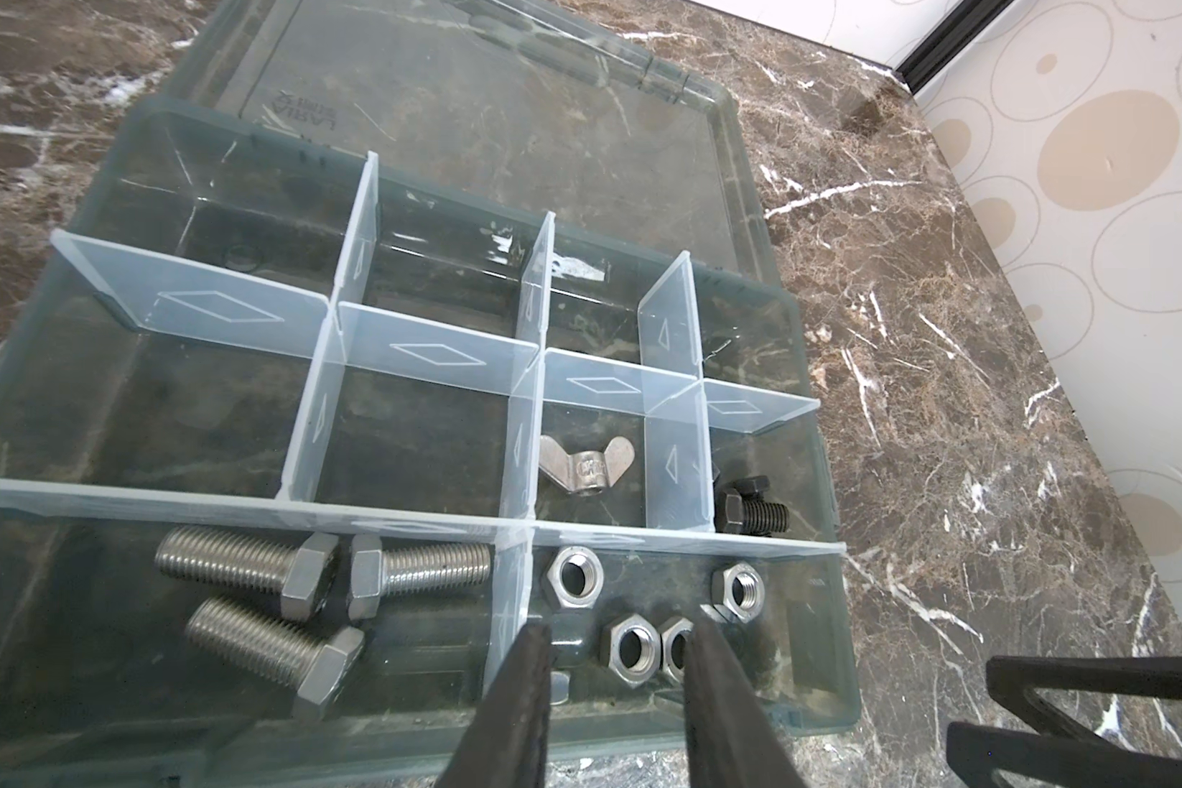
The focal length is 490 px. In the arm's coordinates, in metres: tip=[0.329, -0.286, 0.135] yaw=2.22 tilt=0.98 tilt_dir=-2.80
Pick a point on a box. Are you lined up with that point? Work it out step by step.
Box: at (839, 618)
Going straight down, the gripper lands at: (485, 642)
Offset right in the image ≈ 0.146 m
Offset up in the image ≈ 0.007 m
Image right, in the arm's axes = (cos(yaw), sin(yaw)) = (cos(2.22), sin(2.22)) = (-0.605, 0.797)
Image up, in the arm's axes = (-sin(yaw), cos(yaw)) = (-0.797, -0.605)
Move = offset right × image right + offset up × image up = 0.146 × (-0.605, 0.797) + 0.007 × (-0.797, -0.605) = (-0.094, 0.112) m
New position = tip + move = (0.329, -0.286) + (-0.094, 0.112) = (0.235, -0.174) m
Distance to move = √((-0.094)² + 0.112²) = 0.146 m
Lined up (within 0.02 m)? 0.146 ≥ 0.02, so no
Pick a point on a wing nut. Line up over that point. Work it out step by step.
Wing nut: at (584, 465)
Going straight down, the gripper lands at: (485, 642)
Offset right in the image ≈ 0.034 m
Offset up in the image ≈ 0.066 m
Image right, in the arm's axes = (cos(yaw), sin(yaw)) = (cos(2.22), sin(2.22)) = (-0.605, 0.797)
Image up, in the arm's axes = (-sin(yaw), cos(yaw)) = (-0.797, -0.605)
Move = offset right × image right + offset up × image up = 0.034 × (-0.605, 0.797) + 0.066 × (-0.797, -0.605) = (-0.073, -0.013) m
New position = tip + move = (0.329, -0.286) + (-0.073, -0.013) = (0.256, -0.299) m
Distance to move = √((-0.073)² + (-0.013)²) = 0.074 m
Already lined up (within 0.02 m)? 0.074 ≥ 0.02, so no
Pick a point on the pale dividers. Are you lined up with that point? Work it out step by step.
Pale dividers: at (231, 304)
Going straight down, the gripper lands at: (485, 642)
Offset right in the image ≈ -0.105 m
Offset up in the image ≈ 0.100 m
Image right, in the arm's axes = (cos(yaw), sin(yaw)) = (cos(2.22), sin(2.22)) = (-0.605, 0.797)
Image up, in the arm's axes = (-sin(yaw), cos(yaw)) = (-0.797, -0.605)
Move = offset right × image right + offset up × image up = -0.105 × (-0.605, 0.797) + 0.100 × (-0.797, -0.605) = (-0.016, -0.144) m
New position = tip + move = (0.329, -0.286) + (-0.016, -0.144) = (0.313, -0.430) m
Distance to move = √((-0.016)² + (-0.144)²) = 0.145 m
Lined up (within 0.02 m)? 0.145 ≥ 0.02, so no
